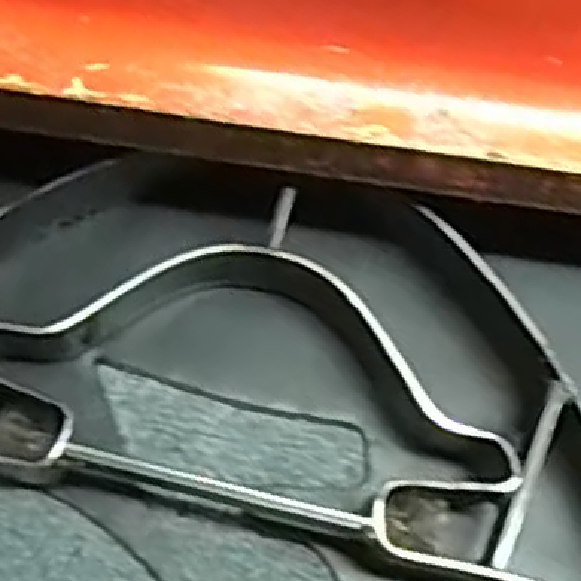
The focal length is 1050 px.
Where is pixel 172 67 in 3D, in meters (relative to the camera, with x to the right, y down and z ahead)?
(-0.034, -0.064, 0.302)

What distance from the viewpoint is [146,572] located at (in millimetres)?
318

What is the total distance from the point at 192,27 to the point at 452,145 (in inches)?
3.15

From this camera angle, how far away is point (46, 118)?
1.013 ft

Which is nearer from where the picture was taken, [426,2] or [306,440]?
[426,2]

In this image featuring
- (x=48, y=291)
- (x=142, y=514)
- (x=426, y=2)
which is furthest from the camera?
(x=48, y=291)

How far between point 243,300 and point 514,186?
0.314 feet

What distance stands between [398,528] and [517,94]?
13.0cm

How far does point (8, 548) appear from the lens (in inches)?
12.43

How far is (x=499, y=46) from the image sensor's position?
0.949 feet

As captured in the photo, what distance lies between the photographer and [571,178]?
1.002ft

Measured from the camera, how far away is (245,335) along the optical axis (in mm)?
347

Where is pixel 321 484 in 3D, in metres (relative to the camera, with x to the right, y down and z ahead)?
(0.010, 0.062, 0.333)

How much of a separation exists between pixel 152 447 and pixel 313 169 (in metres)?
0.102

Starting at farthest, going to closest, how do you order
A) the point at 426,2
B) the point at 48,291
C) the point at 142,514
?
the point at 48,291
the point at 142,514
the point at 426,2

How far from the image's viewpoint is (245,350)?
345 mm

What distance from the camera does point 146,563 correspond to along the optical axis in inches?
12.55

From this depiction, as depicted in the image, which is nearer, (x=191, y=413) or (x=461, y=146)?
(x=461, y=146)

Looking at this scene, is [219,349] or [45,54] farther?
[219,349]

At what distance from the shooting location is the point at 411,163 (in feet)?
1.014

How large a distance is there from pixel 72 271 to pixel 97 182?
1.25 inches

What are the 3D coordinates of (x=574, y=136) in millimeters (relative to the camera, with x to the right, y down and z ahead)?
(80, -44, 304)

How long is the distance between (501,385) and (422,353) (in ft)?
0.099
